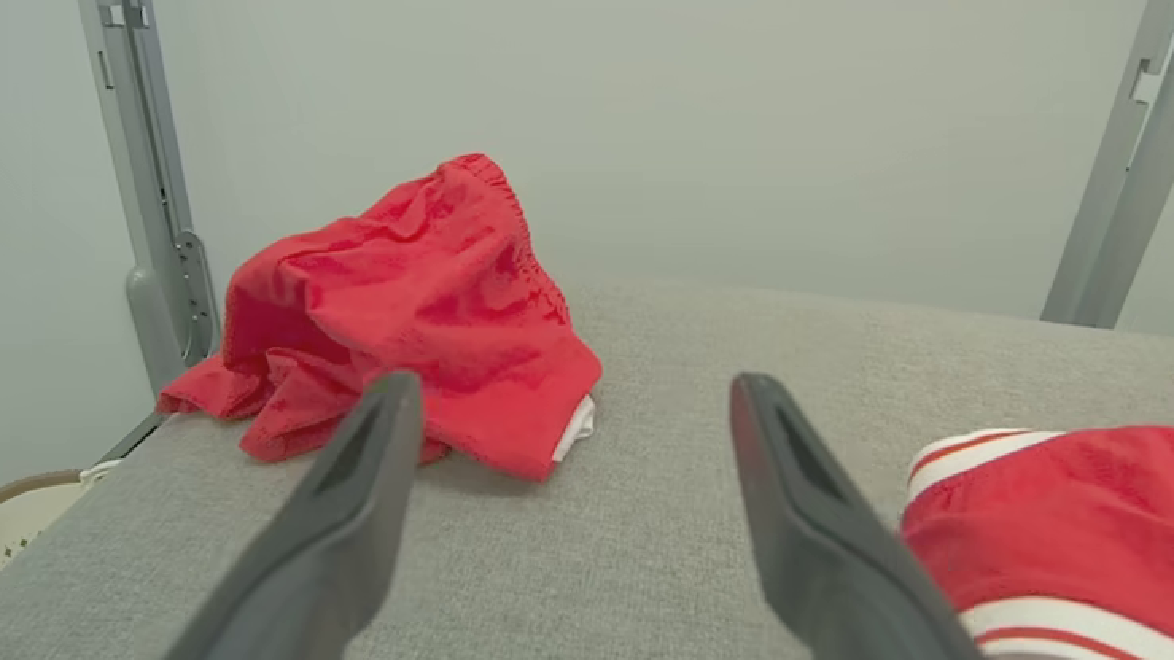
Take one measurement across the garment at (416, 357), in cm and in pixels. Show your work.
True size: about 16.6 cm
Edge pixels: (244, 439), (557, 291)
Size in the image = sqrt((557 - 244)^2 + (439 - 291)^2) = 346 px
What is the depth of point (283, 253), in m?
0.323
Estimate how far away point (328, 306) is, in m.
0.321
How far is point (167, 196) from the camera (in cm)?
86.5
